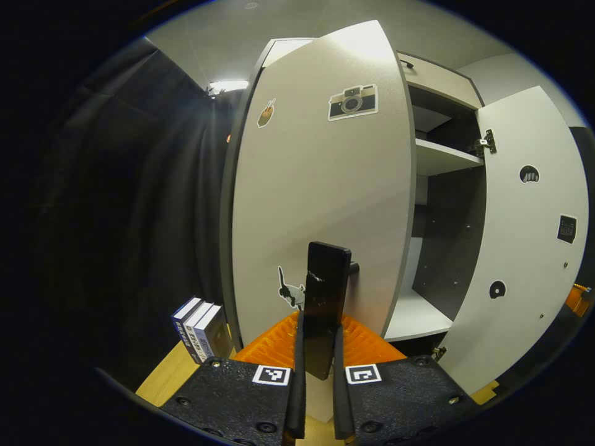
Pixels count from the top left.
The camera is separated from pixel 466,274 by 31.8 cm.
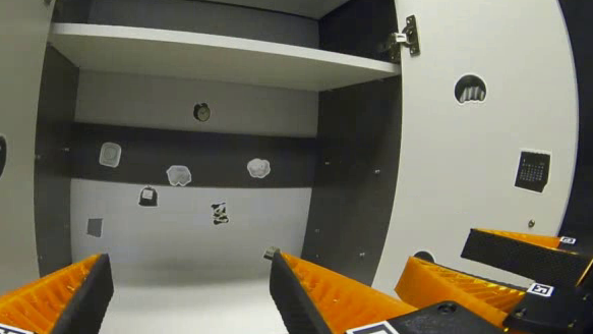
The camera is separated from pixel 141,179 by 57.2 cm.
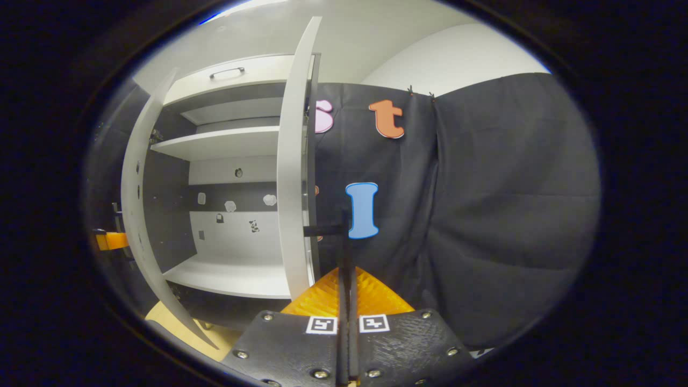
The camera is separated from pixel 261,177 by 59.1 cm.
